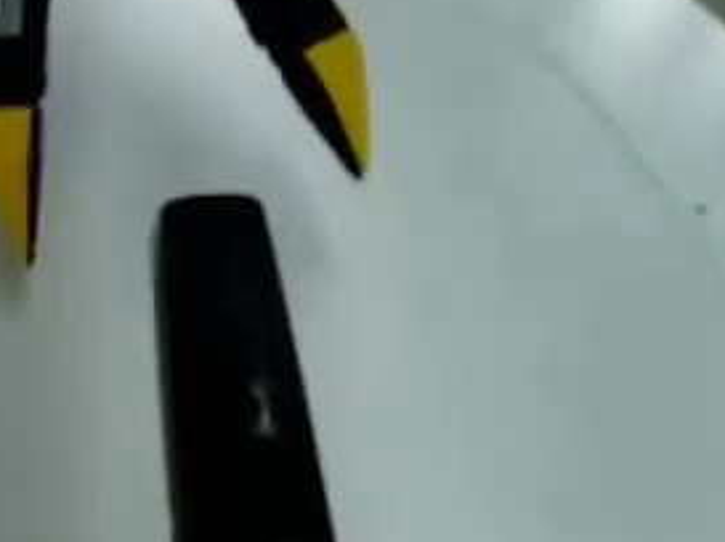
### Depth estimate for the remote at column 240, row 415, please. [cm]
Depth: 14.4 cm.

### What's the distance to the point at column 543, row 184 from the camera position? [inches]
Around 10.5 in.

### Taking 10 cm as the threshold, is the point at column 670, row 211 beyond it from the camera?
yes

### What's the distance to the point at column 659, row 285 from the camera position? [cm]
Maybe 24.4 cm.

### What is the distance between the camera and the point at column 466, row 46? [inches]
13.7 in from the camera.

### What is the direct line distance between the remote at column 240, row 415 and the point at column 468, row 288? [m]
Close to 0.104 m.

